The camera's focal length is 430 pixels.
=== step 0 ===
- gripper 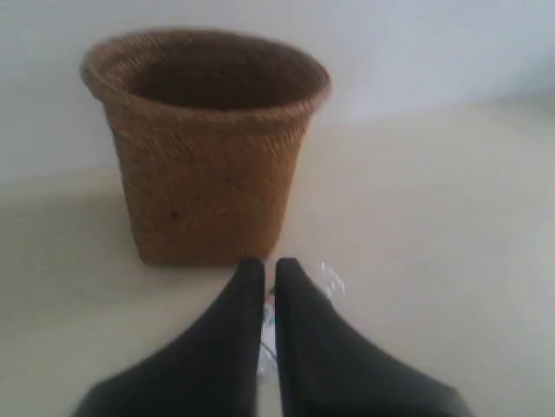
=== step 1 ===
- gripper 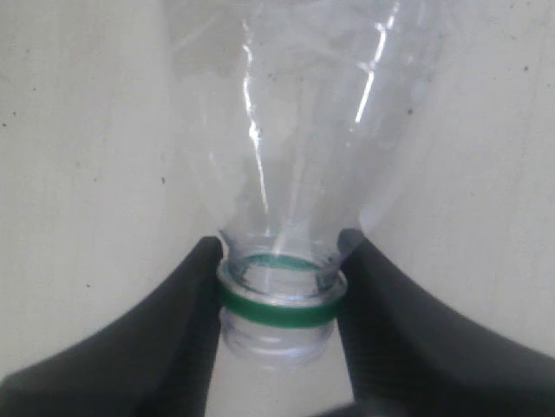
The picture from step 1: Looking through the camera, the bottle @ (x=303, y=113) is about 0.135 metres away.
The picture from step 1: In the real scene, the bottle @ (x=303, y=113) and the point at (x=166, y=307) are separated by 0.075 metres, point to point.
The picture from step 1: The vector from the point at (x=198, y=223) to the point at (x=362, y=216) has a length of 0.058 metres.
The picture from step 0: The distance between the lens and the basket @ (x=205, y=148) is 0.376 metres.
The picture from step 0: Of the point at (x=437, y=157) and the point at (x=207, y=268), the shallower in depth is the point at (x=207, y=268).
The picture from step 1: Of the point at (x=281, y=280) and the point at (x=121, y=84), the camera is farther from the point at (x=121, y=84).
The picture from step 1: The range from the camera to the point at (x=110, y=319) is 0.170 metres.
